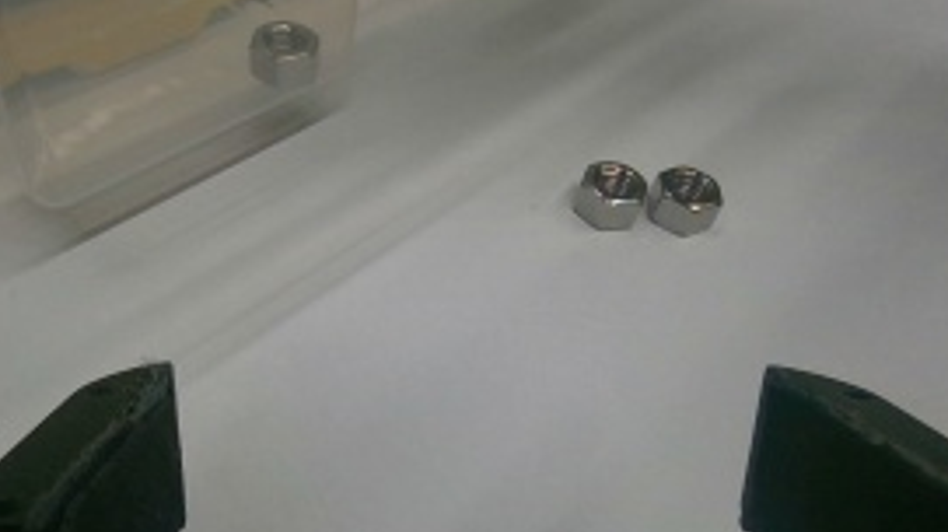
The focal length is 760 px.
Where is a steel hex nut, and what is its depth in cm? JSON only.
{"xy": [281, 43], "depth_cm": 24.7}
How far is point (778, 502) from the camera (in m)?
0.088
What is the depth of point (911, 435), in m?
0.075
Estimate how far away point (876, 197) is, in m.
0.290
